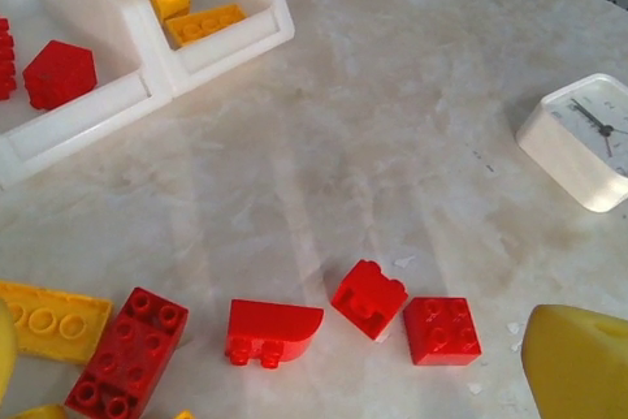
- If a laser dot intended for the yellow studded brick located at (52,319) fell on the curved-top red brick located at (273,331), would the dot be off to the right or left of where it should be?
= right
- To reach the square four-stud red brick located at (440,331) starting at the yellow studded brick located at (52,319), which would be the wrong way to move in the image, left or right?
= left
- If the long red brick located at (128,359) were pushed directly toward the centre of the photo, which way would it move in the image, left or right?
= right
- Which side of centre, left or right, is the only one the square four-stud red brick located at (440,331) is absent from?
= left
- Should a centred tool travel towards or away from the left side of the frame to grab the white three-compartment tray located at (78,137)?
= towards
